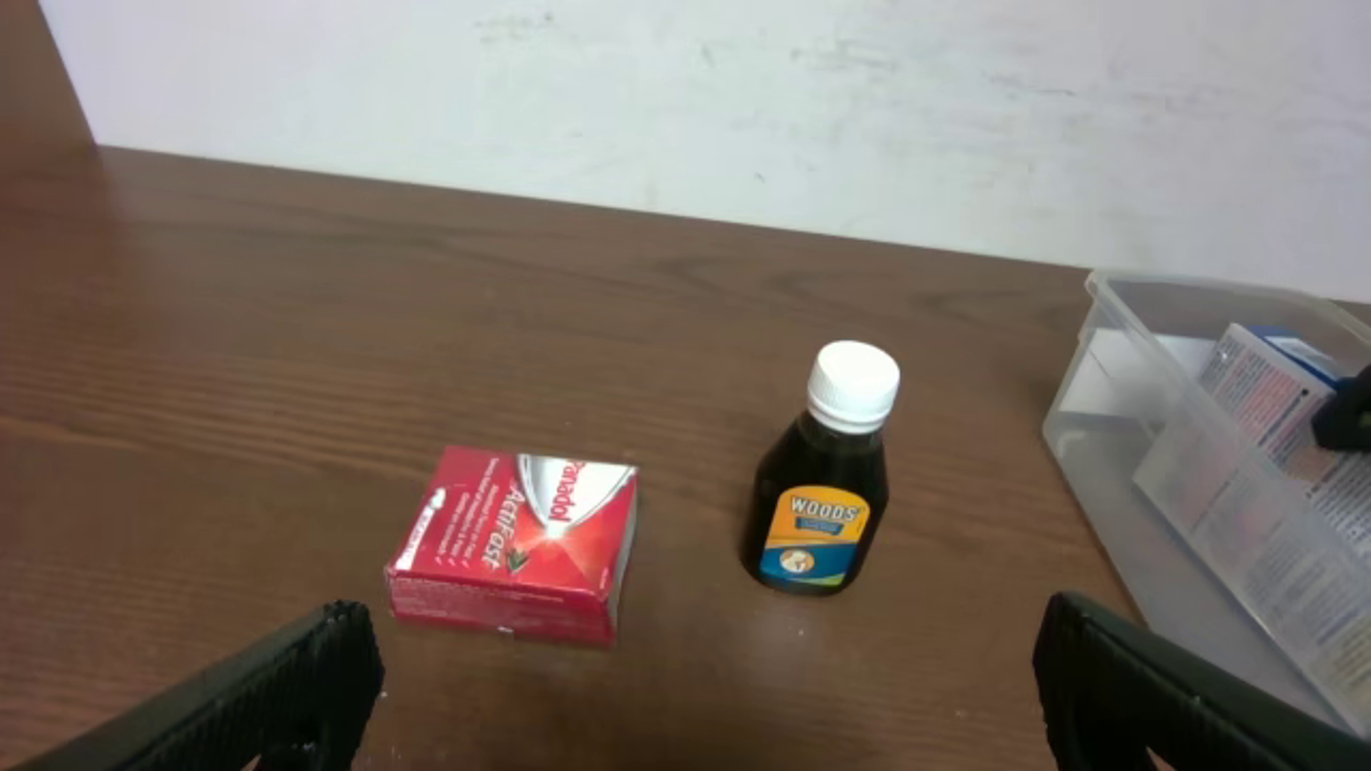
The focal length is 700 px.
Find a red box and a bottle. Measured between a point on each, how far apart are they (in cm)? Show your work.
Red box: pixel (510, 560), depth ≈ 26.0 cm
Bottle: pixel (821, 493), depth ≈ 26.2 cm
Offset in the image plane ≈ 11.9 cm
Depth offset = 26.2 - 26.0 = 0.2 cm
Distance = √(offset in the image plane² + depth offset²) = √(11.9² + 0.2²) = 11.9 cm
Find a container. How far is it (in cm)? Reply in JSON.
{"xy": [1282, 630], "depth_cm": 23.8}
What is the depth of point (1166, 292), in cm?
38.6
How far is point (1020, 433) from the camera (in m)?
0.409
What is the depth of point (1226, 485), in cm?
26.8
